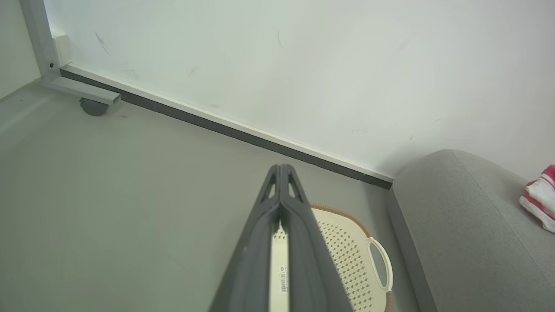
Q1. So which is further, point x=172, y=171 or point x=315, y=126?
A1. point x=315, y=126

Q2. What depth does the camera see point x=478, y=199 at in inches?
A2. approximately 19.9 inches

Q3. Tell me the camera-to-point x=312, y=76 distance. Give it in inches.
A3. approximately 24.7 inches

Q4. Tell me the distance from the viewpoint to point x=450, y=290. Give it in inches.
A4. approximately 18.6 inches

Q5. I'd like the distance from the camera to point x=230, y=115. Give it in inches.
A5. approximately 28.5 inches

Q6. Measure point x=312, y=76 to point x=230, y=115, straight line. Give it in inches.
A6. approximately 11.8 inches

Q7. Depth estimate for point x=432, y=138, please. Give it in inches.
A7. approximately 29.5 inches

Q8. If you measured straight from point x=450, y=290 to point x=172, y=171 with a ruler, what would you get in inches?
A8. approximately 30.3 inches

